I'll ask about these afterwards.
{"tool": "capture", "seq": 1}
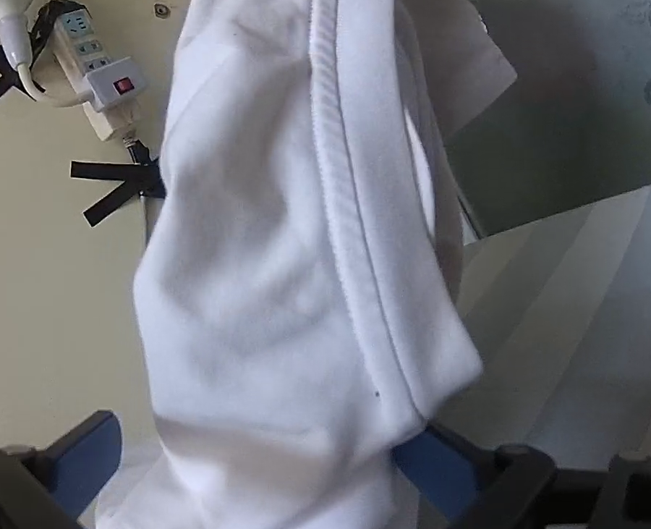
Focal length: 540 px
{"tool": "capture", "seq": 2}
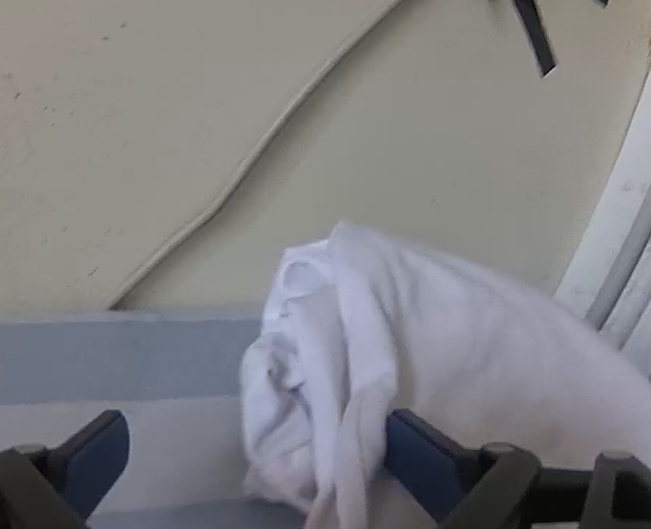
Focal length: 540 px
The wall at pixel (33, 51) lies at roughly 18.9 centimetres from the camera.
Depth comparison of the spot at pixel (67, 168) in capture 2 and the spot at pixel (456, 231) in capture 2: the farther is the spot at pixel (456, 231) in capture 2.
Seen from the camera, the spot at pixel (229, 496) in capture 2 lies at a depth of 17.5 centimetres.
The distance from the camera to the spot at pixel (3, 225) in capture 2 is 21.8 centimetres.
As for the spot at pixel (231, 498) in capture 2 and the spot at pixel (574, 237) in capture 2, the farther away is the spot at pixel (574, 237) in capture 2.
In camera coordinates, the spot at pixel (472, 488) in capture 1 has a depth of 10.1 centimetres.
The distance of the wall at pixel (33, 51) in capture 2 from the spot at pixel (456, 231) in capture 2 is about 27.6 centimetres.
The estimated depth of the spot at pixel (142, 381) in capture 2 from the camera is 21.9 centimetres.
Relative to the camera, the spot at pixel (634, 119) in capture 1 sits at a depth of 45.8 centimetres.
